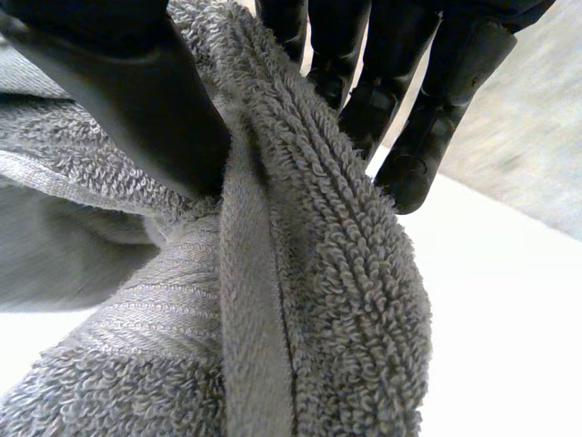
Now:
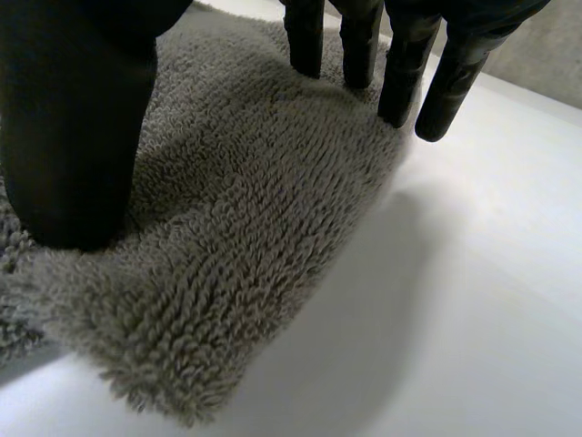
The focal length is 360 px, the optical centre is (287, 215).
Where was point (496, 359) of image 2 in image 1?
out of view
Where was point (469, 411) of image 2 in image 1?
out of view
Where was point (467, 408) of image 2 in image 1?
out of view
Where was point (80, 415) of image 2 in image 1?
out of view
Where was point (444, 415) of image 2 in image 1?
out of view
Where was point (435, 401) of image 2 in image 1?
out of view
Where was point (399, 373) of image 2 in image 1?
out of view
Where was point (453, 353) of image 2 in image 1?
out of view
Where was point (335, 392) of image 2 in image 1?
out of view
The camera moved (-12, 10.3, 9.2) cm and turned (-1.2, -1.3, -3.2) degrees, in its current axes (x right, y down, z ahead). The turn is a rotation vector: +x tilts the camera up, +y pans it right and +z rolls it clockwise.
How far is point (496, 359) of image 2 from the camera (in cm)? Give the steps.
In image 1: out of view, so can't triangulate
Estimated depth ~ 19.6 cm
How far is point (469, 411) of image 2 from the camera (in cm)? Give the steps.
In image 1: out of view, so can't triangulate
Estimated depth ~ 17.4 cm
